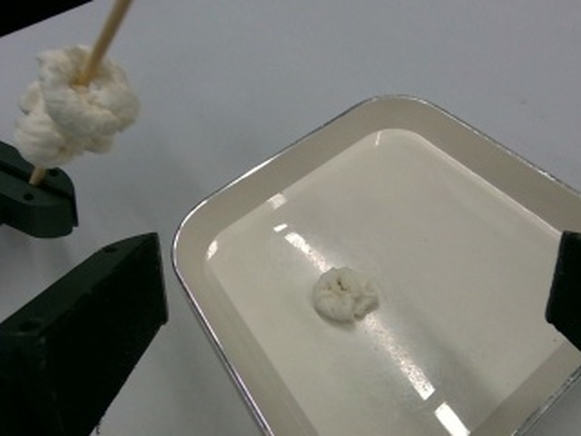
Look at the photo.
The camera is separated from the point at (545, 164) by 18.4 cm.
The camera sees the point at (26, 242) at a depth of 22.3 cm.
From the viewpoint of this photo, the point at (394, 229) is 17.9 cm away.
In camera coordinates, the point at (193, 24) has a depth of 33.7 cm.
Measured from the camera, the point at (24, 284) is 20.6 cm away.
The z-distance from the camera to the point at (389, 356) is 14.7 cm.
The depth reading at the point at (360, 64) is 26.1 cm.
